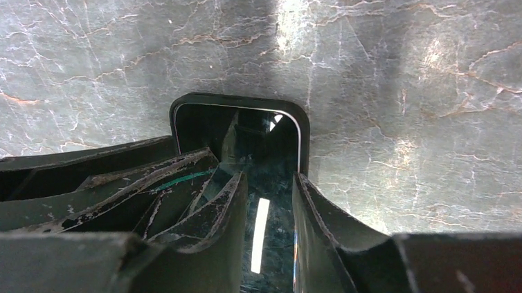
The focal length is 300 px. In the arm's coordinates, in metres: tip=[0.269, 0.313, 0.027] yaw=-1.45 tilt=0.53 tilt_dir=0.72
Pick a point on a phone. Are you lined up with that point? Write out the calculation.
Phone: at (254, 130)
Spot straight below the gripper: (276, 170)
Gap right in the image ~ -0.011 m
Gap up in the image ~ 0.022 m
Image right, in the arm's axes = (cos(yaw), sin(yaw)) = (cos(-1.45), sin(-1.45)) = (0.121, -0.993)
Image up, in the arm's axes = (-sin(yaw), cos(yaw)) = (0.993, 0.121)
Move = gap right * image right + gap up * image up = -0.011 * (0.121, -0.993) + 0.022 * (0.993, 0.121) = (0.021, 0.014) m
Target = tip + move = (0.269, 0.313) + (0.021, 0.014) = (0.290, 0.327) m
Length of the move = sqrt(0.021**2 + 0.014**2) = 0.025 m
Lined up (within 0.02 m)? 0.025 >= 0.02, so no
